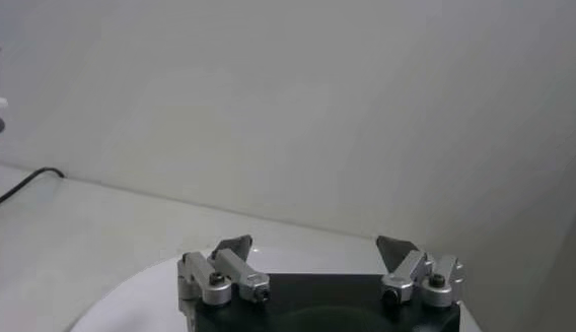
From where the camera sits, does the point at x=47, y=149 lie nearer than the white plate @ x=124, y=312? Reply YES or NO.
NO
depth check: the point at x=84, y=161 vs the point at x=351, y=252, which is farther
Probably the point at x=84, y=161.
Which has the larger distance to the camera, the point at x=525, y=246 or the point at x=16, y=285?
The point at x=525, y=246, it's more distant.
what is distance of the point at x=66, y=177 to the camera
I'd say 60.4 cm.
Distance from camera to the point at x=262, y=170: does it exceed 30 cm? Reply YES or NO.
YES
